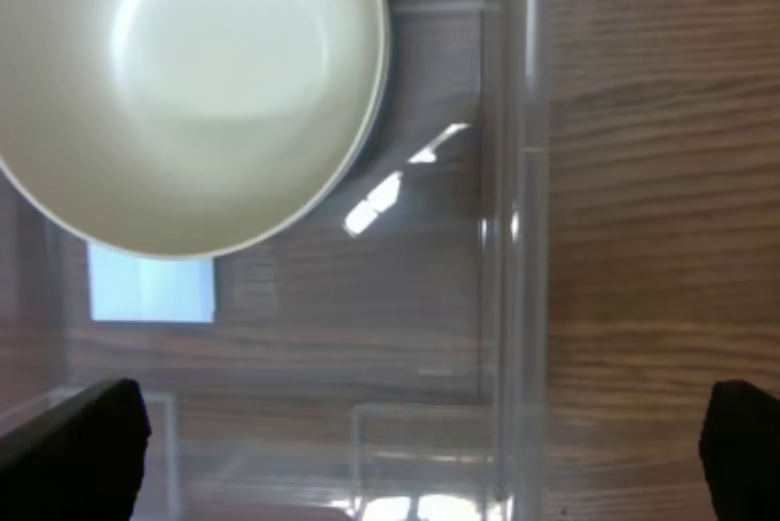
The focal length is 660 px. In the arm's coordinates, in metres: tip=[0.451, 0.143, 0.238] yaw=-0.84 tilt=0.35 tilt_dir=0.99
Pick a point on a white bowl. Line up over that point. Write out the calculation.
White bowl: pixel (173, 9)
Where the gripper would land: (460, 205)
Gap right in the image: about -0.129 m
Gap up in the image: about 0.093 m
Image right, in the arm's axes = (cos(yaw), sin(yaw)) = (cos(-0.84), sin(-0.84)) = (0.667, -0.745)
Image up, in the arm's axes = (-sin(yaw), cos(yaw)) = (0.745, 0.667)
Move = gap right * image right + gap up * image up = -0.129 * (0.667, -0.745) + 0.093 * (0.745, 0.667) = (-0.017, 0.158) m
Target = tip + move = (0.451, 0.143) + (-0.017, 0.158) = (0.434, 0.301) m
Length of the move = sqrt((-0.017)^2 + 0.158^2) = 0.159 m
Lined up to begin with (within 0.02 m)? 0.159 >= 0.02, so no
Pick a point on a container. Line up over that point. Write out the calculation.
Container: pixel (331, 351)
Where the gripper would land: (460, 205)
Gap right in the image: about -0.067 m
Gap up in the image: about -0.079 m
Image right, in the arm's axes = (cos(yaw), sin(yaw)) = (cos(-0.84), sin(-0.84)) = (0.667, -0.745)
Image up, in the arm's axes = (-sin(yaw), cos(yaw)) = (0.745, 0.667)
Move = gap right * image right + gap up * image up = -0.067 * (0.667, -0.745) + (-0.079) * (0.745, 0.667) = (-0.104, -0.003) m
Target = tip + move = (0.451, 0.143) + (-0.104, -0.003) = (0.347, 0.140) m
Length of the move = sqrt((-0.104)^2 + (-0.003)^2) = 0.104 m
Lined up to begin with (within 0.02 m)? 0.104 >= 0.02, so no
